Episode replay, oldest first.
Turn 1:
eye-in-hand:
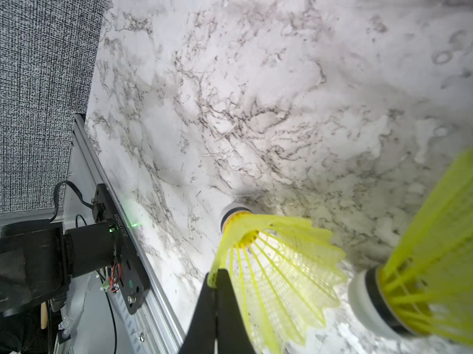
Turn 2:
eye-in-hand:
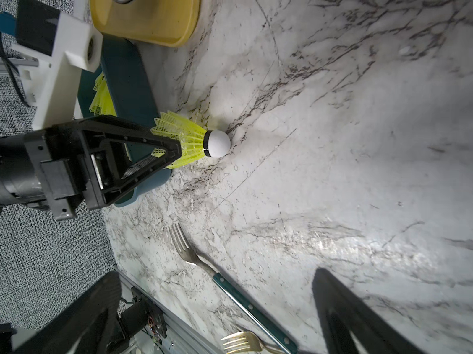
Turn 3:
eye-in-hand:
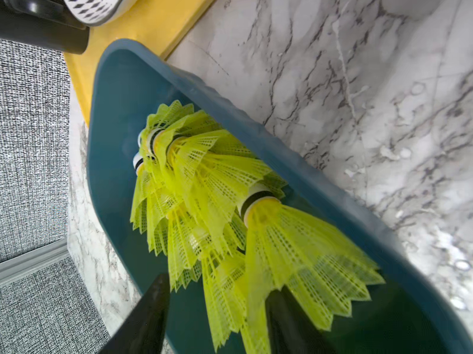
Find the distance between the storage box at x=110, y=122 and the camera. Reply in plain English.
The camera sees the storage box at x=110, y=122 at a depth of 17.3 cm.
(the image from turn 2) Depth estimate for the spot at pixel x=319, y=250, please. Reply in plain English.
In camera coordinates, the spot at pixel x=319, y=250 has a depth of 17.9 cm.
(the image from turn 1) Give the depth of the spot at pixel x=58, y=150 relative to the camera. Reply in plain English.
The spot at pixel x=58, y=150 is at a depth of 45.9 cm.
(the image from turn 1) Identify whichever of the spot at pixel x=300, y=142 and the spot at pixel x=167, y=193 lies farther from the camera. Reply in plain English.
Of the spot at pixel x=300, y=142 and the spot at pixel x=167, y=193, the more distant from the viewpoint is the spot at pixel x=167, y=193.
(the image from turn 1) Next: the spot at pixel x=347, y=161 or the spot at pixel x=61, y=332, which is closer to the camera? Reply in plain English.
Between the spot at pixel x=61, y=332 and the spot at pixel x=347, y=161, the nearer to the camera turns out to be the spot at pixel x=347, y=161.
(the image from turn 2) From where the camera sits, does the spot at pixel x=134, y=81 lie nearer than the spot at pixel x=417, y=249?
nope
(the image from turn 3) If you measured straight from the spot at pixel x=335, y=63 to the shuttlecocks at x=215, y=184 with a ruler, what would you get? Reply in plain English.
The distance separating the spot at pixel x=335, y=63 and the shuttlecocks at x=215, y=184 is roughly 9.4 cm.
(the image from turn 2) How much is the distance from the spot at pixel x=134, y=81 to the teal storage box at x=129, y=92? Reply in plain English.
The estimated distance from the teal storage box at x=129, y=92 to the spot at pixel x=134, y=81 is 2.1 cm.
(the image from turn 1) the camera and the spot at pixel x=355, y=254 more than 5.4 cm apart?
yep
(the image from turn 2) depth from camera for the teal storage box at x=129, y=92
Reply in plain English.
From the lens, the teal storage box at x=129, y=92 is about 25.3 cm away.
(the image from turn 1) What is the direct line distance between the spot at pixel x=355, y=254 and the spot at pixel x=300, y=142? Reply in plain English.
The actual distance between the spot at pixel x=355, y=254 and the spot at pixel x=300, y=142 is close to 6.8 cm.
